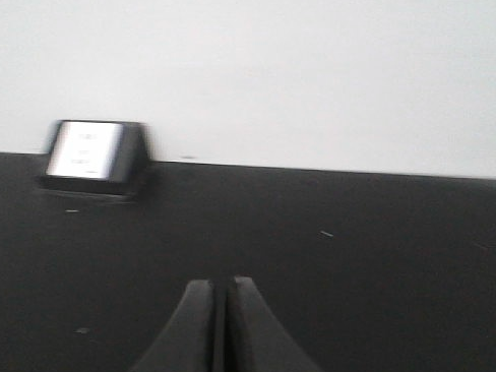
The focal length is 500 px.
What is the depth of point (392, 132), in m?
0.636
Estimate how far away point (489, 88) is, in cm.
57.0
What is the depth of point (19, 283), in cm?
59.8
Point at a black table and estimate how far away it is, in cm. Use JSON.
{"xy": [382, 268], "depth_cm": 53.8}
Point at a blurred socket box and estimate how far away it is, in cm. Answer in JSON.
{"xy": [89, 155], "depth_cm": 72.9}
